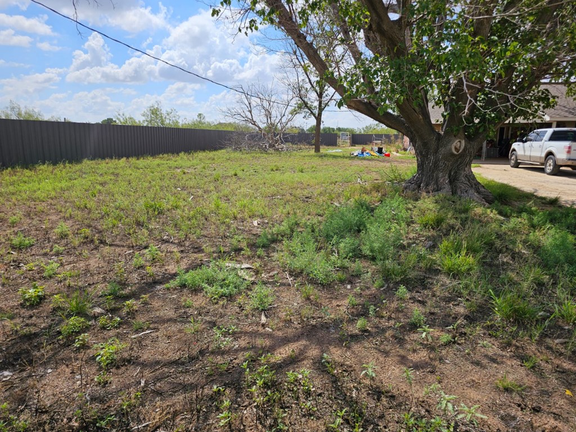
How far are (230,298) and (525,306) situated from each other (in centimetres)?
295

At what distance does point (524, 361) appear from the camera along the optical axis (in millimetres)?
2766

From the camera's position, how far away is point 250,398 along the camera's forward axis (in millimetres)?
2352

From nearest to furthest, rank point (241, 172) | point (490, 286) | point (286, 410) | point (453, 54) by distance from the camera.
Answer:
point (286, 410), point (490, 286), point (453, 54), point (241, 172)

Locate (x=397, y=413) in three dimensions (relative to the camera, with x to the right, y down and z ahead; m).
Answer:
(0.72, 1.30, 2.25)

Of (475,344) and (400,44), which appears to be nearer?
(475,344)

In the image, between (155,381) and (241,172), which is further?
(241,172)

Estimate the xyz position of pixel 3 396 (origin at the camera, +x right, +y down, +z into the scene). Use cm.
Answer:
(-196, 124, 235)

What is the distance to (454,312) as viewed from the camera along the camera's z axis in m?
3.46

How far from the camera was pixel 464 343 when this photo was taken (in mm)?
2992

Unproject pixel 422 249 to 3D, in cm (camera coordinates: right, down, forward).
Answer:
(187, 46, 476)

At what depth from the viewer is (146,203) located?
6.96 meters

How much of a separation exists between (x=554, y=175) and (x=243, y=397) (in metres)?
16.0

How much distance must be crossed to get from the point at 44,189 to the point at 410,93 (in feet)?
27.7

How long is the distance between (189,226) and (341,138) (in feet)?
134

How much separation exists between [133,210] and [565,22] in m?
8.81

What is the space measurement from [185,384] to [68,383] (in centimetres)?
84

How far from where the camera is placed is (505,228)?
5.42 meters

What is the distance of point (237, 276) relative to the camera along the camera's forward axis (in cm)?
410

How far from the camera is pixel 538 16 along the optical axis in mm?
6258

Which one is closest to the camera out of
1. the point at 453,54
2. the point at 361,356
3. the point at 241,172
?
the point at 361,356

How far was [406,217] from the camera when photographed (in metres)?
5.93

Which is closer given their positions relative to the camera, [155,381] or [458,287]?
[155,381]
